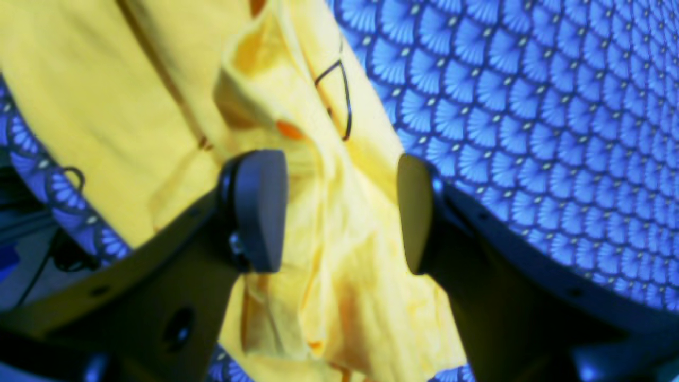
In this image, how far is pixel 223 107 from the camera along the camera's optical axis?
0.549 ft

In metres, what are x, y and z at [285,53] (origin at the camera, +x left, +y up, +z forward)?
(0.032, 0.079, 0.165)

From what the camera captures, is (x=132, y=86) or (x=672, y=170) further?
(x=672, y=170)

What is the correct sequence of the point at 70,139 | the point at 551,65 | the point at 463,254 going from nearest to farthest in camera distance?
the point at 463,254 → the point at 70,139 → the point at 551,65

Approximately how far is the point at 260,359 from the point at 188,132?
157mm

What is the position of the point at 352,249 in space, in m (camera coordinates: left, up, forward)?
(-0.008, -0.037, 0.184)

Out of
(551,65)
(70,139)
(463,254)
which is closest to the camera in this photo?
(463,254)

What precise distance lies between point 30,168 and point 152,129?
6.8 cm

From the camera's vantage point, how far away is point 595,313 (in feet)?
0.153

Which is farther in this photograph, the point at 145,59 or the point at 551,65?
the point at 551,65

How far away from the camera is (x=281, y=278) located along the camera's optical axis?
0.174 metres

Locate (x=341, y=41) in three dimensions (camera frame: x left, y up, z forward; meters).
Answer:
(-0.001, 0.093, 0.179)

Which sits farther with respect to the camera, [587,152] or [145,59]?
[587,152]

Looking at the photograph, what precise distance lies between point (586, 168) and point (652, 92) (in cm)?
9.6

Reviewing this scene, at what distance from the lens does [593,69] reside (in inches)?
9.23

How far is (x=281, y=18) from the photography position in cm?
16.4

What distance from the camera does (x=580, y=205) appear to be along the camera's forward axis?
0.818 feet

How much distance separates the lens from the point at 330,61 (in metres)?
0.178

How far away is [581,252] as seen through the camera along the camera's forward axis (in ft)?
0.841

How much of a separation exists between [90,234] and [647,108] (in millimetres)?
438

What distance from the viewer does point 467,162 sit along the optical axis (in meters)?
0.218

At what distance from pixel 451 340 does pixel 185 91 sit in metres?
0.252

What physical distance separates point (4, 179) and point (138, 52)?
237 mm
